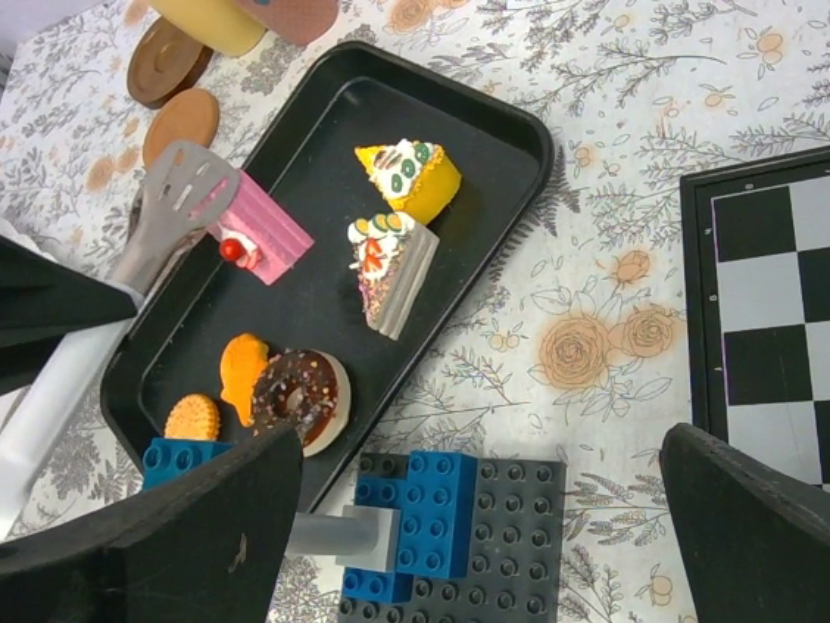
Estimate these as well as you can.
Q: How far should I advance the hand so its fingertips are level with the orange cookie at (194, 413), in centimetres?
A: 17.9 centimetres more.
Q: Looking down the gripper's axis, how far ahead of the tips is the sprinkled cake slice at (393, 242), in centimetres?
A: 21.9 centimetres in the pointing direction.
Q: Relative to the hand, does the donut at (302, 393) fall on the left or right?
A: My answer: left.
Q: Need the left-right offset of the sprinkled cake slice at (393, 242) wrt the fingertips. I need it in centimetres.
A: 5.4 centimetres left, roughly.
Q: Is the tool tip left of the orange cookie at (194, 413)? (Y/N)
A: N
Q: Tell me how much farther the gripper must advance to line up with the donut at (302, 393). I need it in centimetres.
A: 15.1 centimetres from the fingertips.
